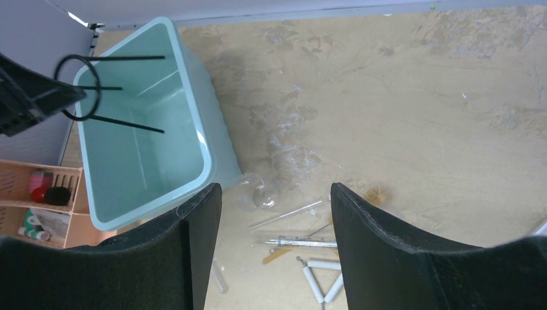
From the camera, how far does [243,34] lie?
0.560 meters

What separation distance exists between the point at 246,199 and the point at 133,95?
31.5 centimetres

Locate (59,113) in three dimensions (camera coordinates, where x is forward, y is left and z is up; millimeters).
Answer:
(704, 558, 116)

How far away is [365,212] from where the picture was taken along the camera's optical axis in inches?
3.94

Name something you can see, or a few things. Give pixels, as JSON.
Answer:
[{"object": "clear glass flask", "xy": [258, 193]}]

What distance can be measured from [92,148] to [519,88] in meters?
0.640

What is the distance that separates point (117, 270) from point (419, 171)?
1.399 ft

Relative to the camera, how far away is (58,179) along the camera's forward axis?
0.650 meters

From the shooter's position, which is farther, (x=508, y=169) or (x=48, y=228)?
(x=48, y=228)

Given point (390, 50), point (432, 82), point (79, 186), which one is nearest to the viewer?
point (432, 82)

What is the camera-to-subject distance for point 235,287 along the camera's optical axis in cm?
46.4

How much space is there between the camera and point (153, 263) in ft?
0.223

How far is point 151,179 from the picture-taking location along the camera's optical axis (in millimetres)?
520

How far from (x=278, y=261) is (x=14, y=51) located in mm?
727

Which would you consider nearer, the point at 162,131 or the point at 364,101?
the point at 364,101

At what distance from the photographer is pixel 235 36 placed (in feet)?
1.855

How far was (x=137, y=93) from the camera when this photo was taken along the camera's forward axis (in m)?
0.557

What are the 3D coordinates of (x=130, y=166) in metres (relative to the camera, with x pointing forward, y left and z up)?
(0.495, 0.263, -0.012)
